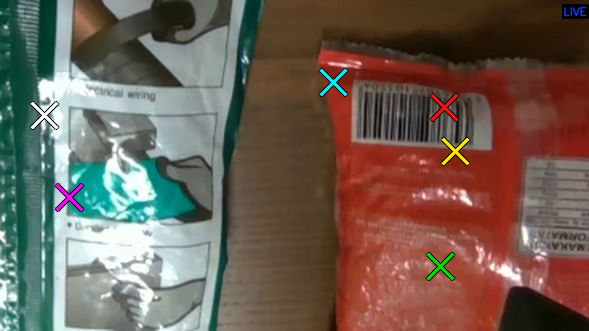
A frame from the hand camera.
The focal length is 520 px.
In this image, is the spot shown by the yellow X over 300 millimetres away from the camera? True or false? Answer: False.
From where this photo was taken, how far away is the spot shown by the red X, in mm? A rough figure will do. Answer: 176 millimetres.
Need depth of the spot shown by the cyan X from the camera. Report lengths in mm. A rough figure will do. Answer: 183 millimetres.
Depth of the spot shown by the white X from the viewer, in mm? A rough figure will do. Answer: 153 millimetres.
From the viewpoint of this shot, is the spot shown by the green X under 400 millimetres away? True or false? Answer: True.
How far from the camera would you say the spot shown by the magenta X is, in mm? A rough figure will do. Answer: 164 millimetres.
